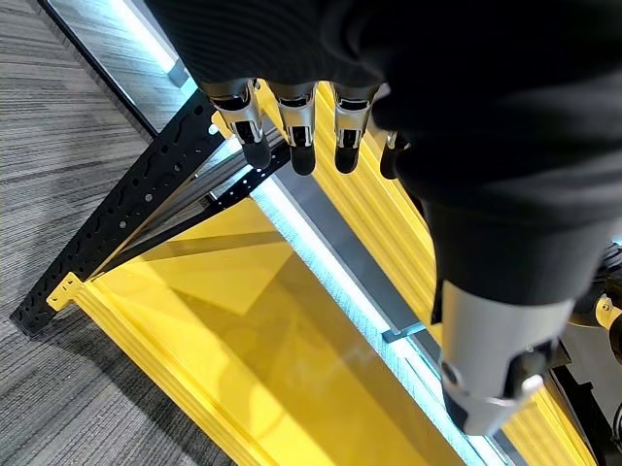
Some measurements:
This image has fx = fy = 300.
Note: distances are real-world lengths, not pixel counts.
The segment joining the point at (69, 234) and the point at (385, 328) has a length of one hundred three centimetres.
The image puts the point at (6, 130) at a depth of fifty-five centimetres.
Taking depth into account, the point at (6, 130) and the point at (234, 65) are seventy-four centimetres apart.
